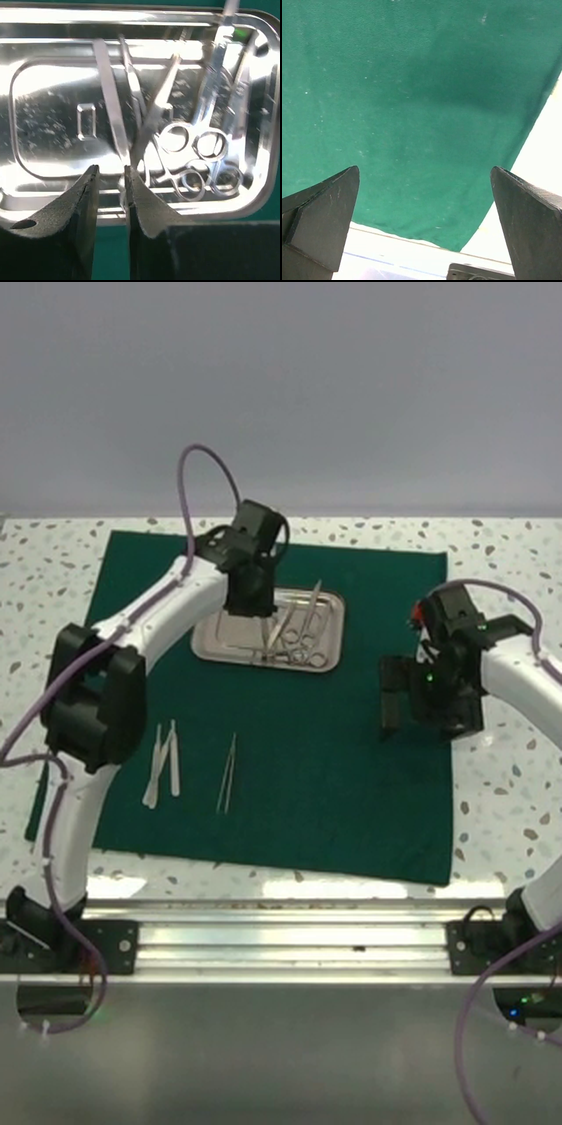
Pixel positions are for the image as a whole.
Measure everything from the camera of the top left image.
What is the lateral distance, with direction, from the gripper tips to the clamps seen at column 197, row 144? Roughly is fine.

7cm to the right to line up with the clamps seen at column 197, row 144.

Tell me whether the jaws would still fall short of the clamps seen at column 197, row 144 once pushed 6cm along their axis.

no

